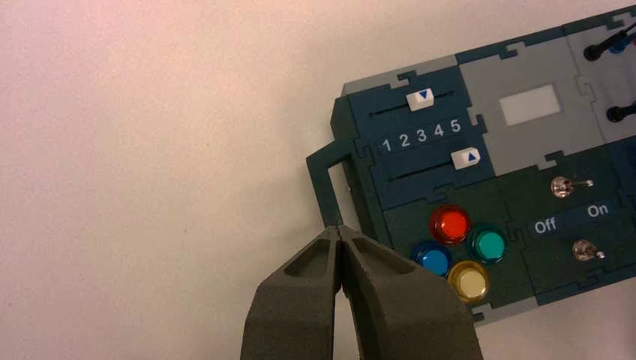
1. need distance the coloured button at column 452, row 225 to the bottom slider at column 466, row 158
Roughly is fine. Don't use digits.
Five centimetres.
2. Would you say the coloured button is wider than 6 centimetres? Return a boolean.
False
